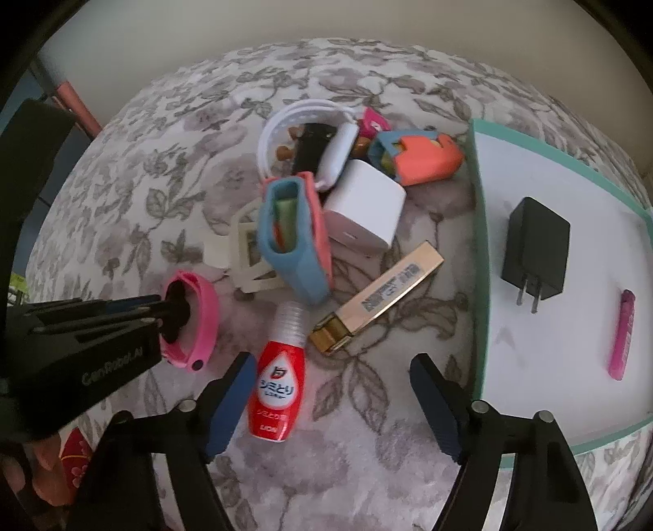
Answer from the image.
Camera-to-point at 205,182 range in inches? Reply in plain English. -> The point at 205,182 appears at a camera distance of 7.6 inches.
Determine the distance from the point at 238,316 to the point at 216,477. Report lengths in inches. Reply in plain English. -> The 3D distance between the point at 238,316 and the point at 216,477 comes to 4.5 inches.
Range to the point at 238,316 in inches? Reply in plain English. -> From the viewpoint of this photo, the point at 238,316 is 5.9 inches away.
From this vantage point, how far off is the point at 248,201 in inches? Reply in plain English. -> The estimated depth of the point at 248,201 from the camera is 6.9 inches.
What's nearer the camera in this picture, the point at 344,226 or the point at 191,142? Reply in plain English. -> Comparing how far the point at 344,226 and the point at 191,142 are from the camera, the nearer is the point at 344,226.
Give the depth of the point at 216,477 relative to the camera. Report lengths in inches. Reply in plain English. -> Judging by eye, the point at 216,477 is 4.7 inches from the camera.
